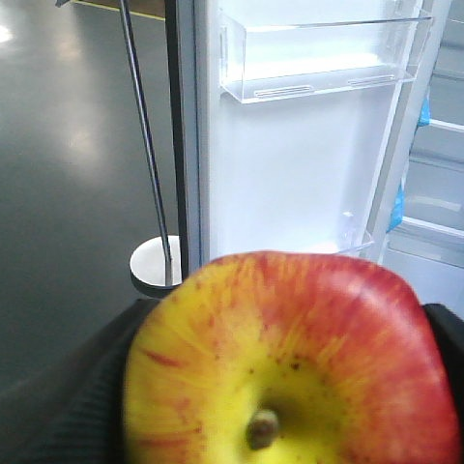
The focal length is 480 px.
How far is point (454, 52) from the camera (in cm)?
123.2
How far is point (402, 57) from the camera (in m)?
0.69
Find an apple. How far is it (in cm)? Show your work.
Pixel: (281, 358)
Endpoints: (129, 357), (440, 357)
Size in the image = 440 - 129 = 311 px
Actual size: about 5.8 cm
Depth = focal length * actual size / size in the image = 480 * 5.8 / 311 = 9.0 cm
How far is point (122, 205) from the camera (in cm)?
212.7
